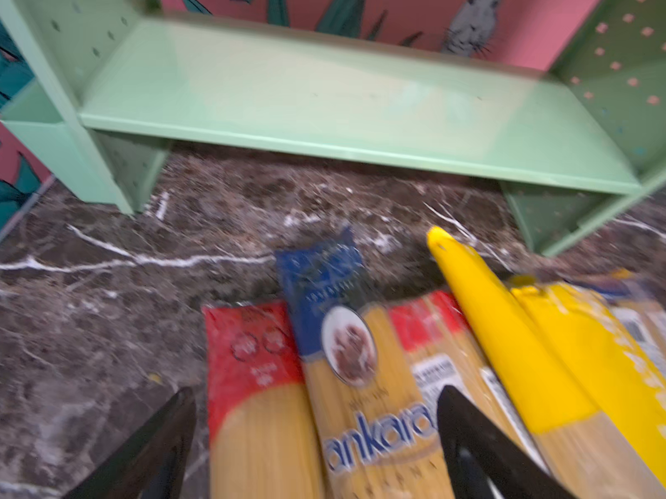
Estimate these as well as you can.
depth difference (pixel (42, 248) farther than the blue-topped ankara pack seen at (359, 389)) ... 6.7 centimetres
depth difference (pixel (375, 191) farther than pixel (197, 242)) ... 8.6 centimetres
depth difference (pixel (6, 66) farther than pixel (244, 127)) ... 6.3 centimetres
depth difference (pixel (140, 260) farther than the red-ended pack seen at (252, 345)) ... 5.4 centimetres
estimated 3D distance, pixel (6, 66) to the red-ended pack seen at (252, 345) ... 40.6 centimetres
camera range to pixel (405, 122) ... 26.3 centimetres
